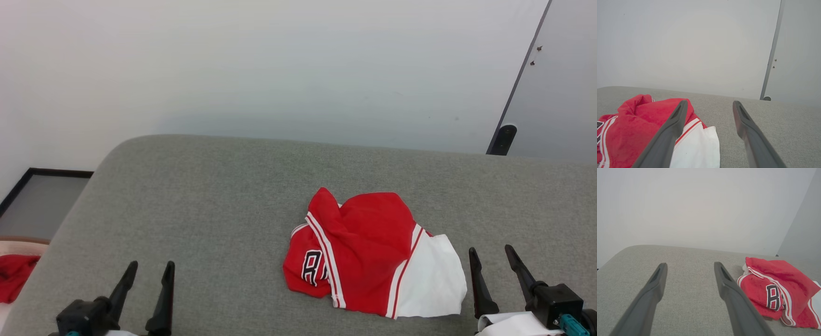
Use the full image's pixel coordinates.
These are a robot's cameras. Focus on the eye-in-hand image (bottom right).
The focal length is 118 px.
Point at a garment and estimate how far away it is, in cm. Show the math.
Pixel: (781, 290)
Endpoints: (782, 323), (803, 273)
Span in pixels = √((803 − 782)² + (323 − 273)²) = 54 px
Real span ≈ 11.8 cm
Depth = focal length × real span ÷ span in pixels = 118 × 11.8 ÷ 54 = 25.8 cm
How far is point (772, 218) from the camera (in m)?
0.674
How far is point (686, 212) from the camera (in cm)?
66.5
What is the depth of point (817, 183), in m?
0.582
